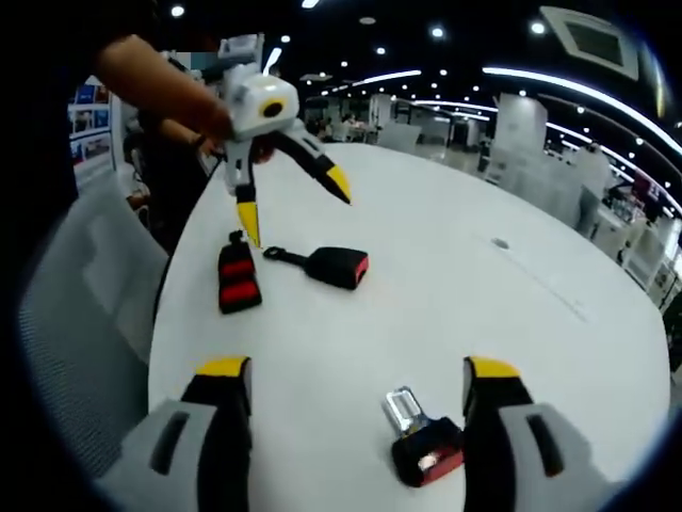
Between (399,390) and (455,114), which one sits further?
(455,114)

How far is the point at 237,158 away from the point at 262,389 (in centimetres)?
23.5

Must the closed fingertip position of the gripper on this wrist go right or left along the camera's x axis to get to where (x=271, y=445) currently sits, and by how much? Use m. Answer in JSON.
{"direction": "left", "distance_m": 0.064}

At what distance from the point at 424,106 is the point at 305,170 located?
6321 mm

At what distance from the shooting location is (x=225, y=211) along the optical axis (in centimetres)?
47.3

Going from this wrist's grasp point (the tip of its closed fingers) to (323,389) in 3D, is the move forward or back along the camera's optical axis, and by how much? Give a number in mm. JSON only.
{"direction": "forward", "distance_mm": 44}

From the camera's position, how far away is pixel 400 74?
4.195 meters

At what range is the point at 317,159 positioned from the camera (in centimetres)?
23.7

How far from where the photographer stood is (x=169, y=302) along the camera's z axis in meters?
0.230

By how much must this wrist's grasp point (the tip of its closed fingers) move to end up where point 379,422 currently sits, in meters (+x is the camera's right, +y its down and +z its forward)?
(0.021, 0.068, 0.020)

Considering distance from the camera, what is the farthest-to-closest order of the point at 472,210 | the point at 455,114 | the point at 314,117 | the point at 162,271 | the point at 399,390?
the point at 314,117, the point at 455,114, the point at 472,210, the point at 162,271, the point at 399,390

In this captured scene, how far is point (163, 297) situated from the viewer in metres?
0.236

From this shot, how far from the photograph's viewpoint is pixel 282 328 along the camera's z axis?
222mm

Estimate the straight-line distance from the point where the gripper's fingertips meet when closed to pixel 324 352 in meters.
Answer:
0.085

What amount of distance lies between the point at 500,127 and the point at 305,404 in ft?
18.265

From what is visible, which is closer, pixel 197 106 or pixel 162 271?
pixel 197 106

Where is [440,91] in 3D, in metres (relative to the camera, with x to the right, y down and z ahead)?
(2.414, -4.474, 4.286)

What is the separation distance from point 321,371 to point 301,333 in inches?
1.93

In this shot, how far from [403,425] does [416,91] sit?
6.639 metres

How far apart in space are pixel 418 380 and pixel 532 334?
17.9 centimetres

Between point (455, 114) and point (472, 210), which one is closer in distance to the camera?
point (472, 210)

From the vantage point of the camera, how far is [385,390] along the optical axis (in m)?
0.170

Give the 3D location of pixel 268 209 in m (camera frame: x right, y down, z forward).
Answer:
(-0.183, -0.117, 0.477)

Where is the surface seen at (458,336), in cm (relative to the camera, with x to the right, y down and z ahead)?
(12.2, 8.3, 21.8)

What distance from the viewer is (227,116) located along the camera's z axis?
194 mm

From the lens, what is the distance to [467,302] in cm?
26.1

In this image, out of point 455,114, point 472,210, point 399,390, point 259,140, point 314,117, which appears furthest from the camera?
point 314,117
